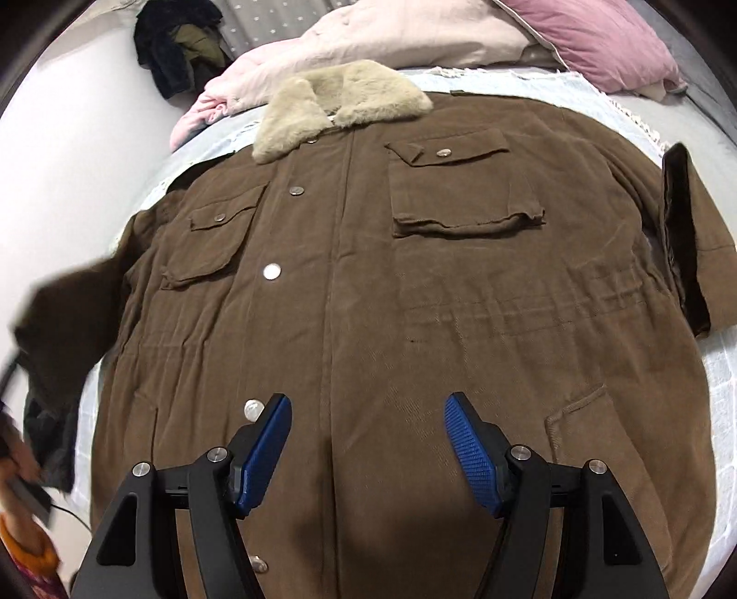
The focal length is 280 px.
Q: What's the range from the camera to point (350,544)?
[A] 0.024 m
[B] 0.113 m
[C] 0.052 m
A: [B]
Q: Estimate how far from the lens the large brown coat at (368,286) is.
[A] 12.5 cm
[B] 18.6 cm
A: [B]
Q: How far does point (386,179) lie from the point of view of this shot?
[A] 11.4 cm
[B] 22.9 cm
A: [B]
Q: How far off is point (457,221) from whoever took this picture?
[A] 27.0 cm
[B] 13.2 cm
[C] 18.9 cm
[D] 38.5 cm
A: [C]
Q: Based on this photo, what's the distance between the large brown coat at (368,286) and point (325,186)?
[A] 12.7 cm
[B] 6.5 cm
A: [A]
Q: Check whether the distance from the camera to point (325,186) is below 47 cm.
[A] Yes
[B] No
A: [A]
